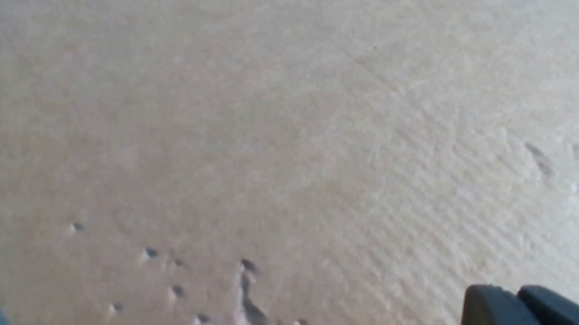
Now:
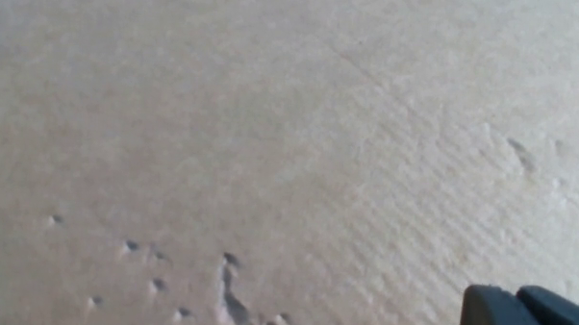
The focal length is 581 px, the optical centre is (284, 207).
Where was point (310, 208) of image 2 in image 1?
[326, 214]
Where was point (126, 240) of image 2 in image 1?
[145, 248]
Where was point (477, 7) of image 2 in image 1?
[492, 10]
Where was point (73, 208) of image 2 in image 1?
[93, 215]
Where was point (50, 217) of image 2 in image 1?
[71, 225]
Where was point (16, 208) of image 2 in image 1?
[38, 216]
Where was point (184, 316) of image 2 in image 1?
[203, 323]
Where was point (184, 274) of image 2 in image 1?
[202, 281]
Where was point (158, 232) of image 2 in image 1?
[176, 239]
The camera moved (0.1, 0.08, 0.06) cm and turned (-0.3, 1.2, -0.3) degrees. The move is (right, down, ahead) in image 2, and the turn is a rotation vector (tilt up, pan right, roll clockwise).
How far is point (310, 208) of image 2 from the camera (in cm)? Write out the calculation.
In image 1: (326, 214)
Lens distortion: small
Corrected for the turn = (326, 214) rotated by (0.3, -1.2, 0.3) degrees = (314, 211)
Shift in x = 314 − 310 = 4 px, too small to triangulate
Depth ≈ 12.9 cm
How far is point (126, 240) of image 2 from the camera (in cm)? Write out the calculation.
In image 1: (145, 248)
Lens distortion: small
Corrected for the turn = (145, 248) rotated by (0.3, -1.2, 0.3) degrees = (132, 244)
Shift in x = 132 − 126 = 6 px, too small to triangulate
Depth ≈ 11.6 cm
